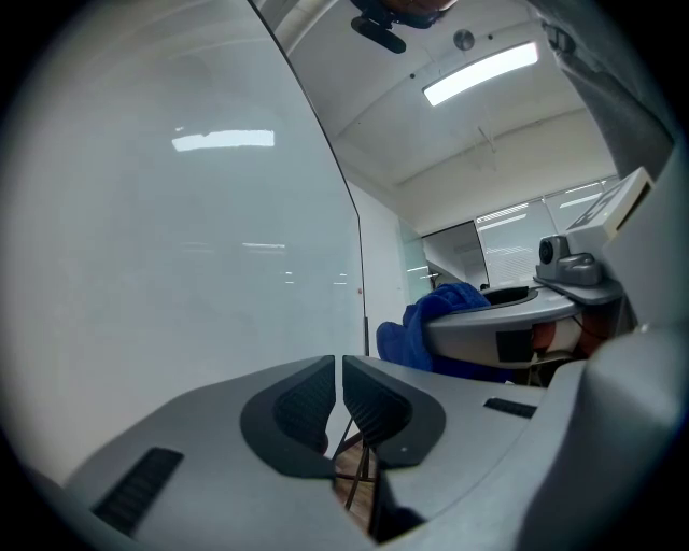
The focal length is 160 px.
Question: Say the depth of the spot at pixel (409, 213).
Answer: about 278.9 centimetres

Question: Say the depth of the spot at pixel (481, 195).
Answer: about 190.2 centimetres

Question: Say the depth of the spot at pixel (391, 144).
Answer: about 204.5 centimetres

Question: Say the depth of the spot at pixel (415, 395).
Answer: about 5.4 centimetres

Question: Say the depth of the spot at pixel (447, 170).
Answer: about 224.7 centimetres

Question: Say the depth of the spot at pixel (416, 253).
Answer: about 240.1 centimetres

